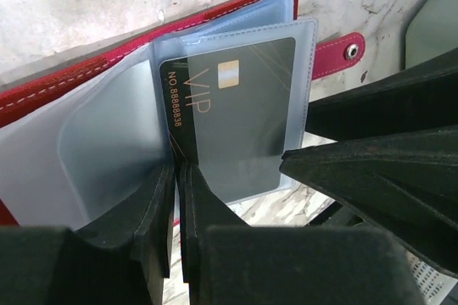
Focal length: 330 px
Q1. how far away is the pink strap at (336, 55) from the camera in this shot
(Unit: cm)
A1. 19.3 centimeters

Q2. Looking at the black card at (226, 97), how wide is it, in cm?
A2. 5.3 centimeters

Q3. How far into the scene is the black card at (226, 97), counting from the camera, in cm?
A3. 13.5 centimeters

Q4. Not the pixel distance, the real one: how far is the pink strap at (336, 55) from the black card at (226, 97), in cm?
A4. 9.6 centimeters

